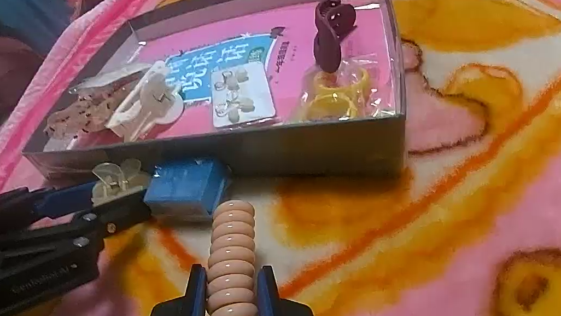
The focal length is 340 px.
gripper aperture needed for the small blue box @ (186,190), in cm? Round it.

4 cm

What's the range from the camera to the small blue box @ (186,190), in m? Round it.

0.18 m

